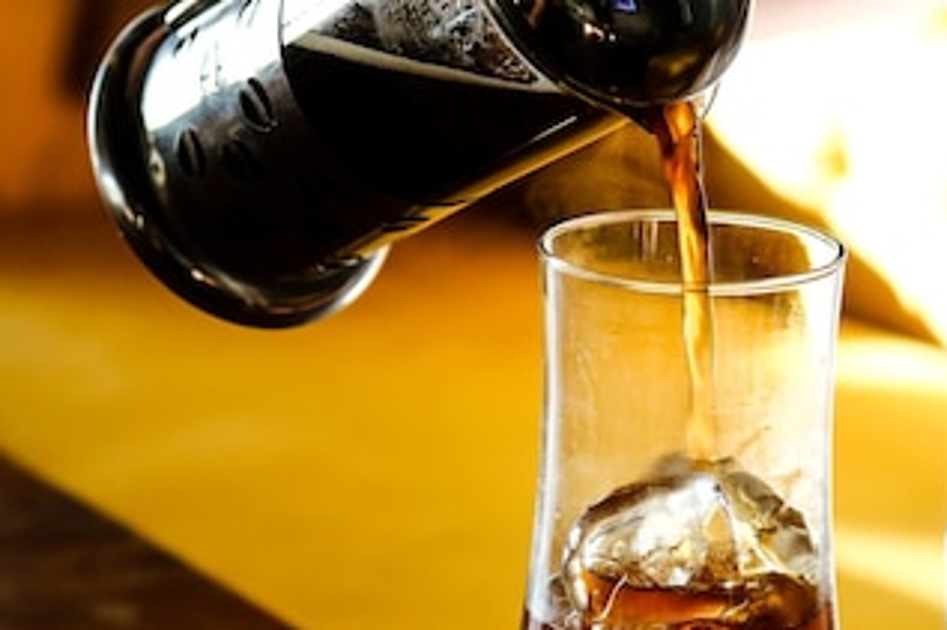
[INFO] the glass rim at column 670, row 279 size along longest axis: 6.6 centimeters
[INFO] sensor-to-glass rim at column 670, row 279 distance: 79.1 centimeters
